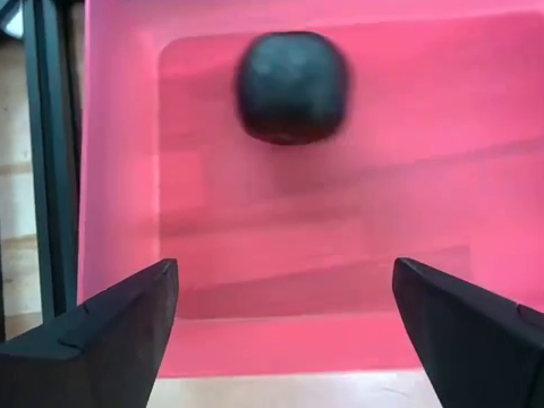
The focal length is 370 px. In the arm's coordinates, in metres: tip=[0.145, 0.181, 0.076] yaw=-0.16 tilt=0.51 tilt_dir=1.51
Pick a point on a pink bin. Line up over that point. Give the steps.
Pink bin: pixel (365, 204)
Spot straight below the gripper: (284, 269)
Offset right in the picture ≈ 0.045 m
Offset up in the picture ≈ 0.035 m
Picture right, in the arm's axes = (cos(yaw), sin(yaw)) = (cos(-0.16), sin(-0.16)) = (0.987, -0.159)
Picture up, in the arm's axes = (-sin(yaw), cos(yaw)) = (0.159, 0.987)
Move = offset right × picture right + offset up × picture up = 0.045 × (0.987, -0.159) + 0.035 × (0.159, 0.987) = (0.050, 0.027) m
Goal = tip + move = (0.145, 0.181) + (0.050, 0.027) = (0.195, 0.208) m
Distance to move = √(0.050² + 0.027²) = 0.057 m
Already lined up (within 0.02 m)? 0.057 ≥ 0.02, so no
